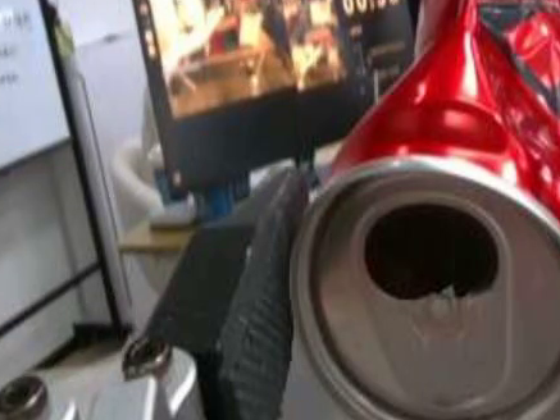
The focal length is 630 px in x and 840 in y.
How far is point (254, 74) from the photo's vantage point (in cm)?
134.4

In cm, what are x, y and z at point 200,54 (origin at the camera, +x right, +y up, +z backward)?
(-15.7, 24.0, -131.1)

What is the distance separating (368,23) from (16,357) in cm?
205.6

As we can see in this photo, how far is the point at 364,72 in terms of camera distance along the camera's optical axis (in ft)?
4.59

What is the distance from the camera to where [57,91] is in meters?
2.77

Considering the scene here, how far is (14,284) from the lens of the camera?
2.82 metres

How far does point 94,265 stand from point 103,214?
0.23 m

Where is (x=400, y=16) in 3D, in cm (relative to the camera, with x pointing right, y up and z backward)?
(28.3, 34.0, -141.5)

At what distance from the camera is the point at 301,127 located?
1384mm

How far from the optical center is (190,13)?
1.29m

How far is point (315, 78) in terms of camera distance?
4.516 ft

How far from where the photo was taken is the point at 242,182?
1387 millimetres
